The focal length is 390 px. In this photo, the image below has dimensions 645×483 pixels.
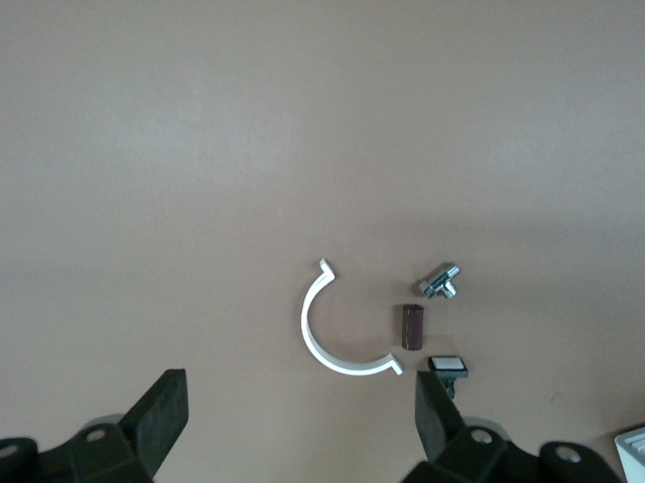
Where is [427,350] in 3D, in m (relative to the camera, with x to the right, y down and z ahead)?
(0.152, 0.156, 0.579)

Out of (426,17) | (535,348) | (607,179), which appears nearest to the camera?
(426,17)

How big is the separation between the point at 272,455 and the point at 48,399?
1.179 feet

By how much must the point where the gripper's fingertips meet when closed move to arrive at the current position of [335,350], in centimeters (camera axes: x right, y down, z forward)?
(2.4, 9.4, 41.7)

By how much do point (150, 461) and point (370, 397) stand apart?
511 mm

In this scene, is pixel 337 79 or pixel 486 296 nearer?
pixel 337 79

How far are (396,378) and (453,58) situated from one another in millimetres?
457

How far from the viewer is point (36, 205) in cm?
54.9

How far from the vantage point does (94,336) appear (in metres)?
0.583

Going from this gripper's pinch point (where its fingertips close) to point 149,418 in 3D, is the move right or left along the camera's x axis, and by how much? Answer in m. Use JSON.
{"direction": "left", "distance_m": 0.044}

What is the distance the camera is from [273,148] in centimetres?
53.1

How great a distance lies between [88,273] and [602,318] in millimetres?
755

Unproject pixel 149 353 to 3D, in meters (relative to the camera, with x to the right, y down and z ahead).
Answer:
(-0.266, 0.163, 0.587)

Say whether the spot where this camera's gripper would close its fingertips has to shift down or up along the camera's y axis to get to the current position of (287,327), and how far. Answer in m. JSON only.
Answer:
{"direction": "down", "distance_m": 0.058}

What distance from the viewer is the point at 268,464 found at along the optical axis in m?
0.617

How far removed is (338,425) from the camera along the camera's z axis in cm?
60.3

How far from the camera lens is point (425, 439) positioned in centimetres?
13.6

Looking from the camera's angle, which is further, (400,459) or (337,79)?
(400,459)

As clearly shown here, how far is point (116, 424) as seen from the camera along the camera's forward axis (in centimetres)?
11.5

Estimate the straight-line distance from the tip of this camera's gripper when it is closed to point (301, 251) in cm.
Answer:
39.6

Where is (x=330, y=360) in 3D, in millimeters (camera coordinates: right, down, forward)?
(6, 167, 565)

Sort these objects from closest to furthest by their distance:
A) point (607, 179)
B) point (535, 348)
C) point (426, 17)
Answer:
point (426, 17) < point (607, 179) < point (535, 348)

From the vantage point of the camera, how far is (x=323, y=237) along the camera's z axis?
0.552 m

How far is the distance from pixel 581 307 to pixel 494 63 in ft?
1.202

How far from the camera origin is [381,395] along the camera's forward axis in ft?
1.945

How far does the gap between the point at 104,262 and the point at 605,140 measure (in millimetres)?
719
